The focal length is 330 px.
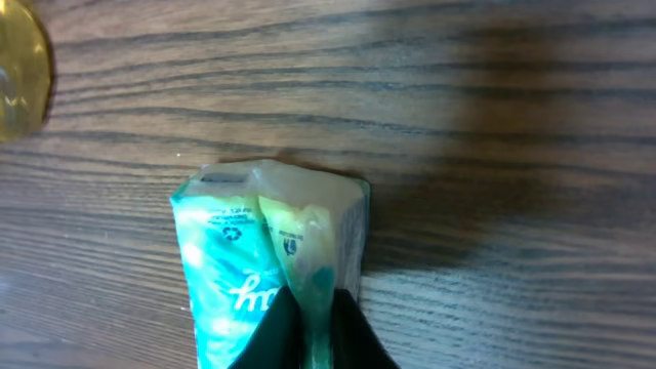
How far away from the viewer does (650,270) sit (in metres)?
0.08

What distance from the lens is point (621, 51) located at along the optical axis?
0.212ft

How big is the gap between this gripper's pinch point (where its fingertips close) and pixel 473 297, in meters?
0.04

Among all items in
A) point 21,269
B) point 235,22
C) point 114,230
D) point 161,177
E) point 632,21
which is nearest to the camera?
point 632,21

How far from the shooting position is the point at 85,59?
110 millimetres

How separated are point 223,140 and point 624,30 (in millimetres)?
99

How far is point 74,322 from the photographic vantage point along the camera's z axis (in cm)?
18.1

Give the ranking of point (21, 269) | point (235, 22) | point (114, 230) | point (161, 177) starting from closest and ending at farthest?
point (235, 22)
point (161, 177)
point (114, 230)
point (21, 269)

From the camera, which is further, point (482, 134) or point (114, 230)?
point (114, 230)

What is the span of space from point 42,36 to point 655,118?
0.17 meters

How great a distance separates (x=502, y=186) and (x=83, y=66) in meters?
0.14

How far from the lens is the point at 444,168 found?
0.08m

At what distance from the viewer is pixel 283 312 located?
0.250 ft

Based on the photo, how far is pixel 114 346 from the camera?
176mm

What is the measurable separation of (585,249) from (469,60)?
5.4cm

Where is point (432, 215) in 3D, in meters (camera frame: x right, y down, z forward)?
(0.029, 0.009, 0.090)

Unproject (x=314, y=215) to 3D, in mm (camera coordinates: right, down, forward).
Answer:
(-3, 8, 78)

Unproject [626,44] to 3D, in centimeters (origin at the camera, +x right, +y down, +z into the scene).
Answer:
(5.9, -2.7, 6.4)

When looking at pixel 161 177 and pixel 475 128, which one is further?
pixel 161 177

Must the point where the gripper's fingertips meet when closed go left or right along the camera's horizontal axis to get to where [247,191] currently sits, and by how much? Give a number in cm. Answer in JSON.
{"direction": "left", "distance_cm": 2.1}

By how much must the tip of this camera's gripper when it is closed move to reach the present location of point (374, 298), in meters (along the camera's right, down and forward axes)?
(0.016, 0.002, 0.012)

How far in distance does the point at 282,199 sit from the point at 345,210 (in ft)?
0.05

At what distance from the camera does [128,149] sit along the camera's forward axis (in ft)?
0.39

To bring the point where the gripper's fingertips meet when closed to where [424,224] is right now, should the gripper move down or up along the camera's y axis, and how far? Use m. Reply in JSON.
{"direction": "up", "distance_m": 0.023}

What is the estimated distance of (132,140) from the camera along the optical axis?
116 millimetres

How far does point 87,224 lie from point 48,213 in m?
0.02
